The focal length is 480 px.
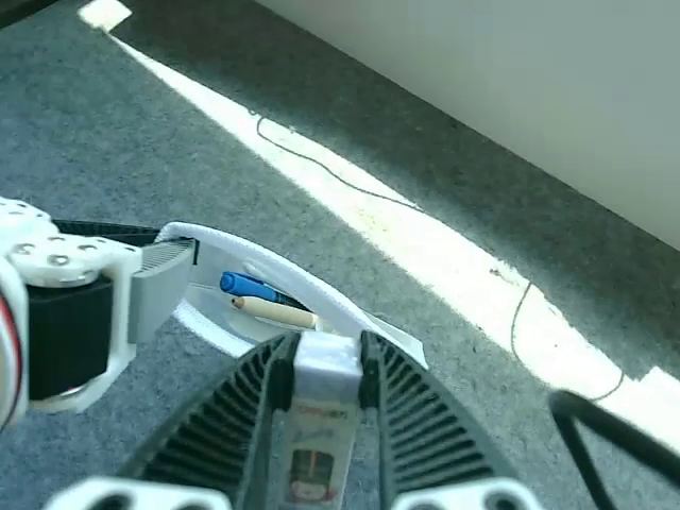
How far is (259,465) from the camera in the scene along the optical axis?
0.086 m

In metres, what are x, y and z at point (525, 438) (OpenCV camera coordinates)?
(0.129, 0.136, 0.358)

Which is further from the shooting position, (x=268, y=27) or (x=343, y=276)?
(x=268, y=27)

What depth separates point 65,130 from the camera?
473 millimetres

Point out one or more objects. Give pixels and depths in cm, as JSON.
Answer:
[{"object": "white eraser", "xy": [323, 409], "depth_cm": 11.4}, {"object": "pale wall", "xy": [511, 96], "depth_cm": 45.1}, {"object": "pencil", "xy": [278, 312], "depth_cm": 26.0}, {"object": "blue pen", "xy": [252, 286], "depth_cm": 26.2}, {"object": "open pouch", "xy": [266, 261], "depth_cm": 19.3}]

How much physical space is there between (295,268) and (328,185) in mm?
279

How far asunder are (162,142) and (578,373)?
0.430 m

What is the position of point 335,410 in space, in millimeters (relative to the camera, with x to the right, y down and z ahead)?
(-4, 37, 114)

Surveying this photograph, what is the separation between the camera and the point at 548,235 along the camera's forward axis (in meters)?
0.447

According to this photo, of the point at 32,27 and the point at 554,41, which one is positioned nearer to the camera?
the point at 554,41

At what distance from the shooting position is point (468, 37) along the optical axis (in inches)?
17.24

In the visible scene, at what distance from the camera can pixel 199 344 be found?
37.7 cm

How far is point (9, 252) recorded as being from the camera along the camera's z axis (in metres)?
0.118

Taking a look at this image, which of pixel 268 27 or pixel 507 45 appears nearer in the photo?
pixel 507 45

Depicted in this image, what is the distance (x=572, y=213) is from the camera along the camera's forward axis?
1.508 ft

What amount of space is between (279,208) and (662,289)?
0.350 meters

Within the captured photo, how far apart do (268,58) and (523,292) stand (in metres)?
0.370

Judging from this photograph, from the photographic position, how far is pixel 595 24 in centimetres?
36.0
